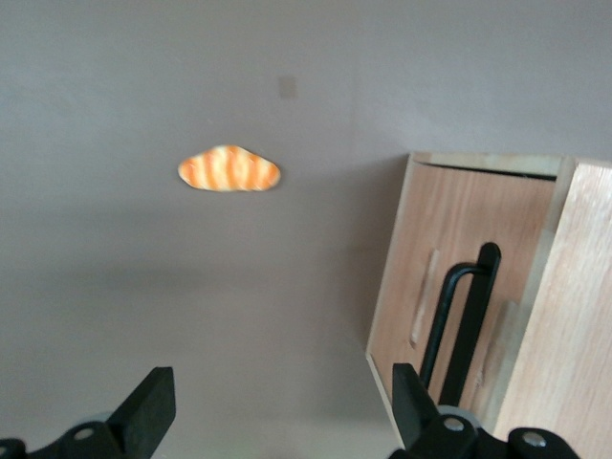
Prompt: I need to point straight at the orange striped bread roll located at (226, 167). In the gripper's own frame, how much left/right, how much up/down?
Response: 3.9 in to the left and 3.4 in up

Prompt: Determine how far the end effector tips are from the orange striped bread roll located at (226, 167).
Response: 15.0 in

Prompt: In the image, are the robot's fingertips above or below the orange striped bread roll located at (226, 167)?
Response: below

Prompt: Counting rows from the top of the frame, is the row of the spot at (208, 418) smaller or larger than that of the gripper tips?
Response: larger

